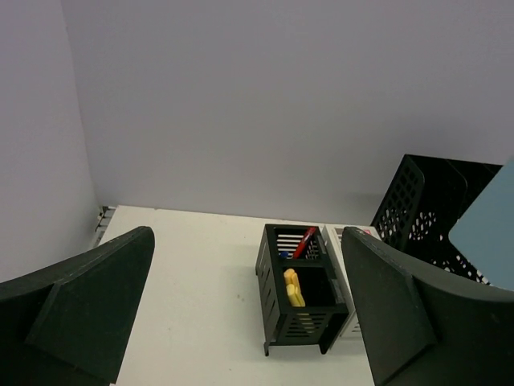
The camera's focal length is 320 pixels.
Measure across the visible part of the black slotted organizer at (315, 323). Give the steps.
Physical size: about 20.6 cm
Edges: (294, 226), (307, 344)
Size in pixels = sqrt((307 - 294)^2 + (344 - 226)^2) = 119 px
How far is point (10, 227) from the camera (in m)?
0.434
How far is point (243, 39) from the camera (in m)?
0.539
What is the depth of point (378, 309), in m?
0.105
